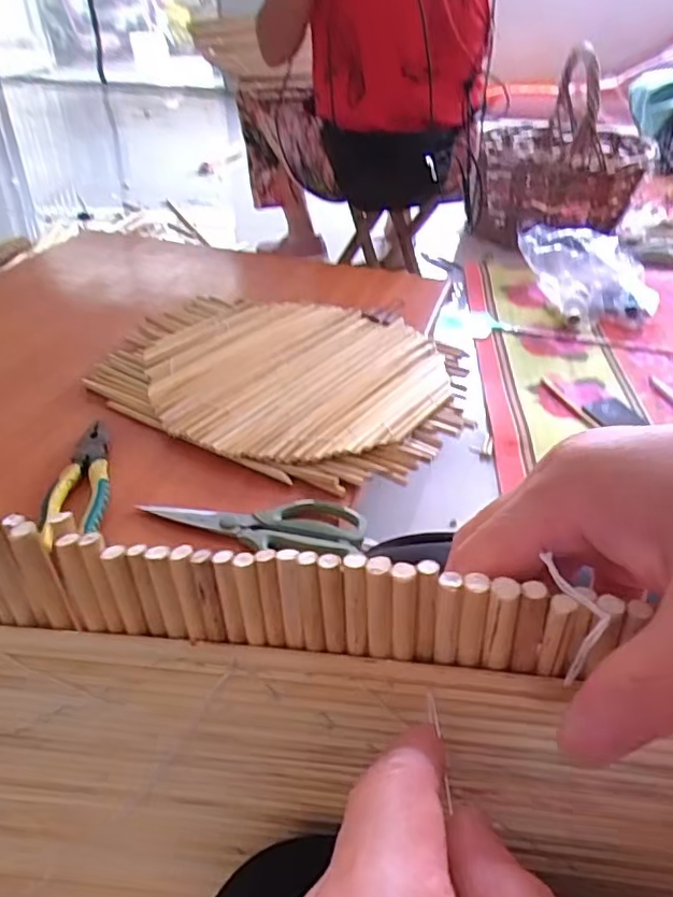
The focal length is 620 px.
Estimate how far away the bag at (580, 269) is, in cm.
133.2
